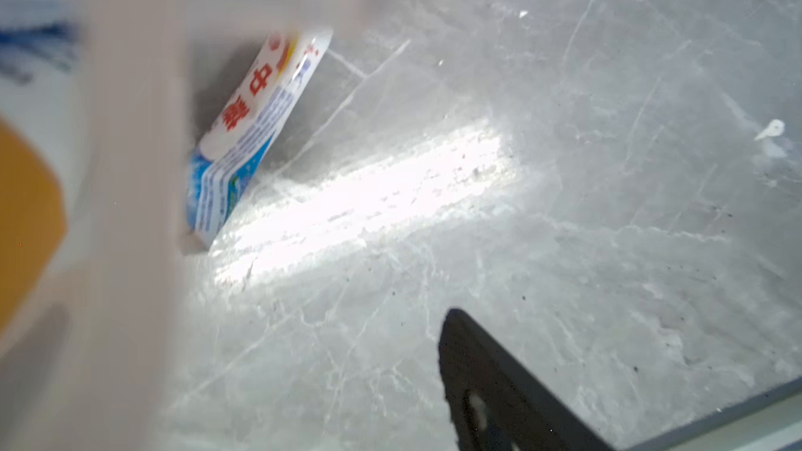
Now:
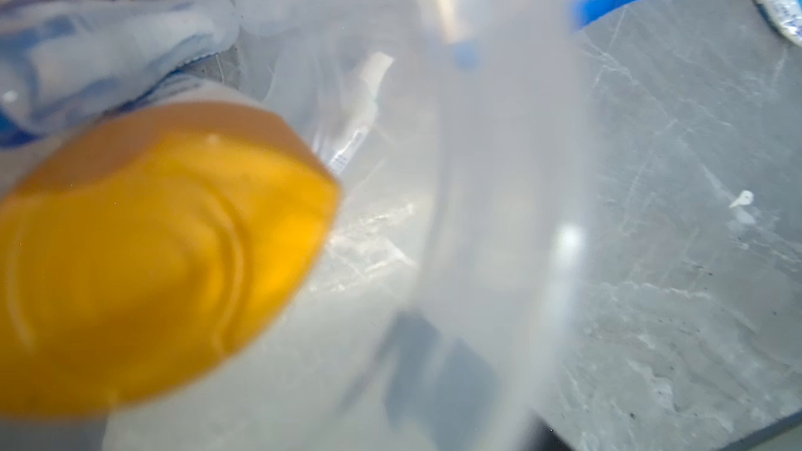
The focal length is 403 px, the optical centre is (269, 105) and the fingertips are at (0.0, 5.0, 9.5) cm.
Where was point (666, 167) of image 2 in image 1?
[677, 96]
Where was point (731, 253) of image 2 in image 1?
[756, 191]
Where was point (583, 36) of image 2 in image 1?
out of view
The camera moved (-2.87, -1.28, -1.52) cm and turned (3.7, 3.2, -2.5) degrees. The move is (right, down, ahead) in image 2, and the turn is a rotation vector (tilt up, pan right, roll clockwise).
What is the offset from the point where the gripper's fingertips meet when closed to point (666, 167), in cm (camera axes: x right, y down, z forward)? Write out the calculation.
Same point in image 1: (677, 96)
Lens distortion: small
Without the rotation = (677, 96) rotated by (-3.7, -3.2, 2.5) degrees = (634, 138)
Shift in x = 634 - 666 = -32 px
Pixels from centre = 634 - 269 = 365 px
Depth = (focal length · move right - pixels from centre · move ahead) / shift = (403 · (-2.87) - 365 · (-1.52)) / (-32) = (-1156.61 - (-554.8)) / (-32) = -601.81 / (-32) = 18.8 cm
Right of the camera = (x - centre x) · depth / focal length = (666 - 269) · 18.8 / 403 = 18.5 cm
Down from the camera = (y - centre y) · depth / focal length = (167 - 105) · 18.8 / 403 = 2.9 cm
From the fingertips = (right, down, depth) - fingertips = (18.5, 2.9, 18.8) - (0.0, 5.0, 9.5) = (18.5, -2.1, 9.3) cm
Between the fingers? no
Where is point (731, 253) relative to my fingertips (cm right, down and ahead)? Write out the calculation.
Same point in image 1: (756, 191)
Lens distortion: small
Without the rotation = (756, 191) rotated by (-3.7, -3.2, 2.5) degrees = (707, 232)
Shift in x = 707 - 731 = -24 px
Pixels from centre = 707 - 269 = 438 px
Depth = (focal length · move right - pixels from centre · move ahead) / shift = (403 · (-2.87) - 438 · (-1.52)) / (-24) = (-1156.61 - (-665.76)) / (-24) = -490.85 / (-24) = 20.5 cm
Right of the camera ≈ 23.6 cm
Down from the camera ≈ 7.1 cm
From the fingertips = (right, down, depth) - fingertips = (23.6, 7.1, 20.5) - (0.0, 5.0, 9.5) = (23.6, 2.1, 11.0) cm
Between the fingers? no
